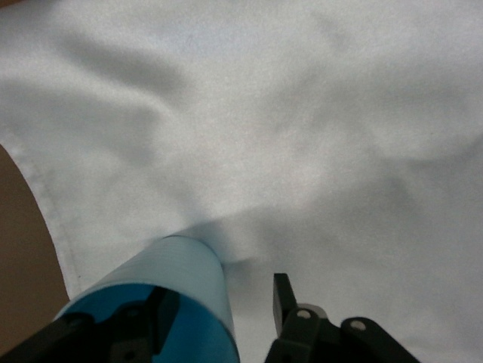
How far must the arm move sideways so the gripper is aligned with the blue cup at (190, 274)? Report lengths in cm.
Left 1.4 centimeters
